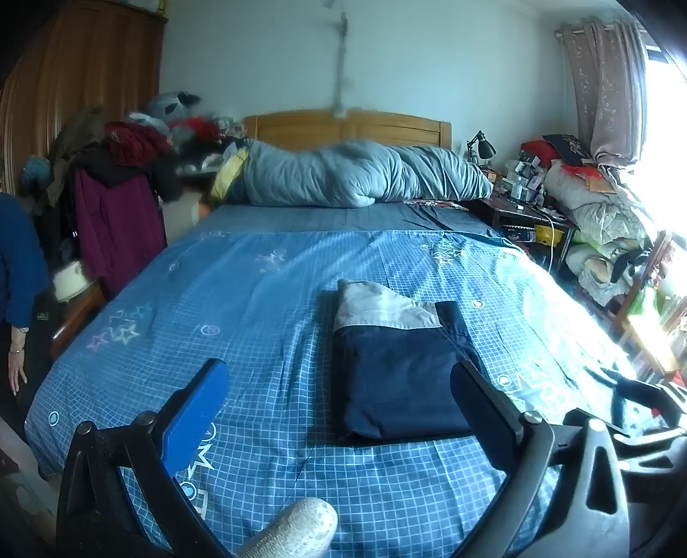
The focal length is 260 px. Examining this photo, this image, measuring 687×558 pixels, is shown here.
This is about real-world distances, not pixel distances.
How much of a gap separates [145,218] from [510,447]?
4.813 ft

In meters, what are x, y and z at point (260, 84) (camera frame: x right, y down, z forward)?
(-0.616, -1.520, 1.509)

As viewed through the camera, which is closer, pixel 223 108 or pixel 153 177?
pixel 153 177

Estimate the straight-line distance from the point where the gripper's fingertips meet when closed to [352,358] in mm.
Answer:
307

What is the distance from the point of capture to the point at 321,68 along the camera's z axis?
57.42 inches

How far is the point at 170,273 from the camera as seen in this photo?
0.730 m

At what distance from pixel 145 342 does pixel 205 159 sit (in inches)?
52.18

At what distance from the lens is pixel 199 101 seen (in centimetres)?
146.3

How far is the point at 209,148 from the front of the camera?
1391 millimetres

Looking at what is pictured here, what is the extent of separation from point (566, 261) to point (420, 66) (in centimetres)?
175.1

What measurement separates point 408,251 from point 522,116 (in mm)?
1951

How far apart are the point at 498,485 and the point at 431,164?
149.4 cm

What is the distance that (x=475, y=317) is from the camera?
578 mm

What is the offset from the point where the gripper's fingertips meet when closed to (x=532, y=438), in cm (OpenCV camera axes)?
(5.7, 1.1, -7.8)

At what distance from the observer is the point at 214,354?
1.545 ft

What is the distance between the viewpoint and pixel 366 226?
110.9 centimetres

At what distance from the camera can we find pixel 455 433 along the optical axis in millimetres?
323

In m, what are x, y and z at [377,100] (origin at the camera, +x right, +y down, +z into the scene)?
(0.258, -1.356, 1.588)

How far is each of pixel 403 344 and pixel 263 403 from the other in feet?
0.855

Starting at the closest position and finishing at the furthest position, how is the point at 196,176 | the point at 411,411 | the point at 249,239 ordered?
the point at 411,411 → the point at 249,239 → the point at 196,176

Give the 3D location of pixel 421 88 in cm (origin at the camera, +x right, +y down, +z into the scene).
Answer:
(59.5, -147.1, 151.5)

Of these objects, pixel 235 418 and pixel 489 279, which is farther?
pixel 489 279

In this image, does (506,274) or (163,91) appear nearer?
(506,274)

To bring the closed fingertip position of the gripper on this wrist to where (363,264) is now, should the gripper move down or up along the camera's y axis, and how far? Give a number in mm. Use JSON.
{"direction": "up", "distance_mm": 98}

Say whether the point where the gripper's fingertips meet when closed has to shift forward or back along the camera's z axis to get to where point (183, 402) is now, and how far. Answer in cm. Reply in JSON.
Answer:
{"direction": "back", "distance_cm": 5.4}

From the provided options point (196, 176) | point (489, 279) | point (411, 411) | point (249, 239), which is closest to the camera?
point (411, 411)

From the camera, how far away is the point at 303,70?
1466mm
